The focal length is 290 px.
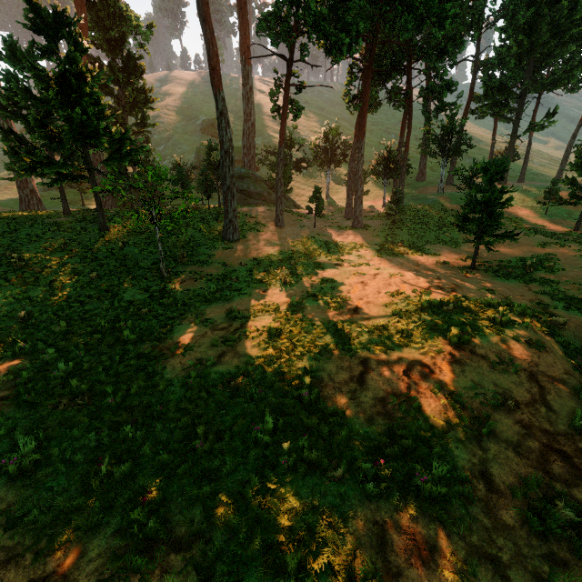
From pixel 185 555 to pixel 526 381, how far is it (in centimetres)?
827

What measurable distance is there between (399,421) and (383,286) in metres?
8.30

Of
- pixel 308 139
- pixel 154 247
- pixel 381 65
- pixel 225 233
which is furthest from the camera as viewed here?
pixel 308 139

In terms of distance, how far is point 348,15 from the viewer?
20.3 m

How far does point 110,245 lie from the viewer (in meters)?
17.0

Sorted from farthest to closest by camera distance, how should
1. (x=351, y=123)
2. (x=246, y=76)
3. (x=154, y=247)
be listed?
(x=351, y=123) → (x=246, y=76) → (x=154, y=247)

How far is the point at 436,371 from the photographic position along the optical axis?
766 cm

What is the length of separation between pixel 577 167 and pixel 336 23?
2398 cm

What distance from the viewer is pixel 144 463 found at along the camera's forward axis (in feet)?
18.2

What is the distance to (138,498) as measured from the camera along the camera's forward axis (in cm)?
475

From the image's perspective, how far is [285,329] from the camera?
32.8ft

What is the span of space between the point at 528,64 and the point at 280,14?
33.0m

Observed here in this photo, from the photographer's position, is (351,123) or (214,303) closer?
(214,303)

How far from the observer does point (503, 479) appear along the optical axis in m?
5.24

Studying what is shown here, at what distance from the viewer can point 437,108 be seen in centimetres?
2670

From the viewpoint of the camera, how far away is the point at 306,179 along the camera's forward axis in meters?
47.4

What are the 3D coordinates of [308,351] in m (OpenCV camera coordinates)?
(0.53, 1.82, 8.75)

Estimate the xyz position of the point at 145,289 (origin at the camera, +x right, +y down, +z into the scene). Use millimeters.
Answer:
(-6756, -64, 13555)

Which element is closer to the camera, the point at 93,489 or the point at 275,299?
the point at 93,489

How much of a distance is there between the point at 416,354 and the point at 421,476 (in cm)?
389

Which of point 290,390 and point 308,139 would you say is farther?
point 308,139

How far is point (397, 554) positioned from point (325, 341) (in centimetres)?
544

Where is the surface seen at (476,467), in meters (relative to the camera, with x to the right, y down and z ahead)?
(3.45, 3.28, 5.40)
